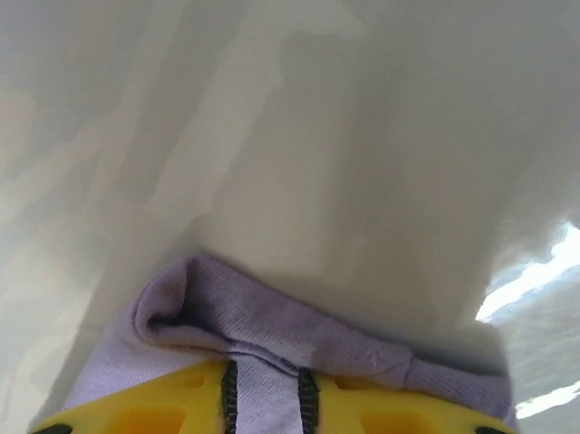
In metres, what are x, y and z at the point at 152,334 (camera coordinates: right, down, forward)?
(-0.029, 0.025, 0.089)

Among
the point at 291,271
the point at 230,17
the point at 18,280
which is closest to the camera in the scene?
the point at 230,17

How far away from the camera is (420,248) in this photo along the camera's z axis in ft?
0.229

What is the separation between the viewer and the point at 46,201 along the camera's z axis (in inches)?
3.35

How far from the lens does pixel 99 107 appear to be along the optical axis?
0.070 m

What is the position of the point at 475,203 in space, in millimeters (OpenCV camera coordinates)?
(26, -2, 64)

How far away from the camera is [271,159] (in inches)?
2.66

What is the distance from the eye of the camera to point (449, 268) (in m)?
0.071

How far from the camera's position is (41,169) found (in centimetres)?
8.0

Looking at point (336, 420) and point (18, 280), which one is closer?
point (336, 420)

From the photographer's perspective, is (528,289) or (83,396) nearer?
(528,289)

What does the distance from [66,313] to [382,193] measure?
8.4 cm

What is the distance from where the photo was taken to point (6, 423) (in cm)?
15.5

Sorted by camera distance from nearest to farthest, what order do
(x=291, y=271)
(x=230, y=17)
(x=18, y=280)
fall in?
(x=230, y=17) < (x=291, y=271) < (x=18, y=280)

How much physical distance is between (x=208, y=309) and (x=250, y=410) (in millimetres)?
31

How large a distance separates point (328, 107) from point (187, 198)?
0.098 feet

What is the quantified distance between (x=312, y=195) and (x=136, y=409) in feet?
0.147

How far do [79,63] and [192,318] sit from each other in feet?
0.171

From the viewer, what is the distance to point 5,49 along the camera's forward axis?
68 millimetres

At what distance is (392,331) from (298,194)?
32 millimetres

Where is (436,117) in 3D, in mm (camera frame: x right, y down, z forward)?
(19, -13, 58)

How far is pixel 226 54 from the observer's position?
2.38 inches

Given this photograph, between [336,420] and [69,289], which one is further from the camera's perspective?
[69,289]
